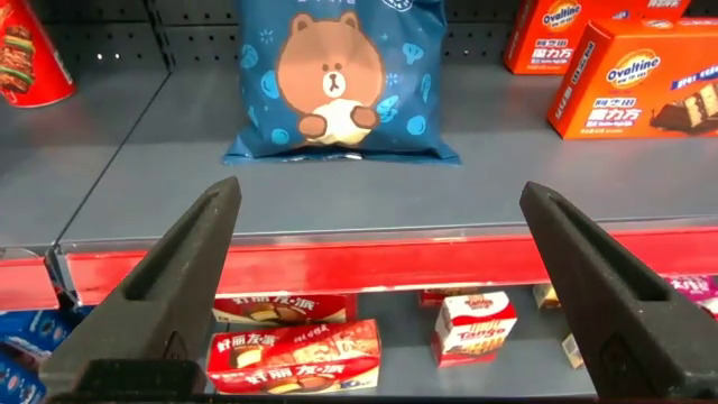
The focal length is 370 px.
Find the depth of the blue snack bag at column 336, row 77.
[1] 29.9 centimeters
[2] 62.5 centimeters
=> [1] 29.9 centimeters
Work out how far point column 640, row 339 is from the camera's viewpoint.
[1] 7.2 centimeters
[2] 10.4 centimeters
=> [1] 7.2 centimeters
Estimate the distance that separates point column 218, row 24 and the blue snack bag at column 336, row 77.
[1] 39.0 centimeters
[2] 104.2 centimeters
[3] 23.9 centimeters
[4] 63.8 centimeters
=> [3] 23.9 centimeters
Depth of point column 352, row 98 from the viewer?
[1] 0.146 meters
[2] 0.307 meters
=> [2] 0.307 meters
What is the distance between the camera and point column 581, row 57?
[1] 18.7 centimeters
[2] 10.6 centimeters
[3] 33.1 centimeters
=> [3] 33.1 centimeters
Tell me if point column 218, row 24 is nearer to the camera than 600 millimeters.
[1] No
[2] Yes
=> [2] Yes
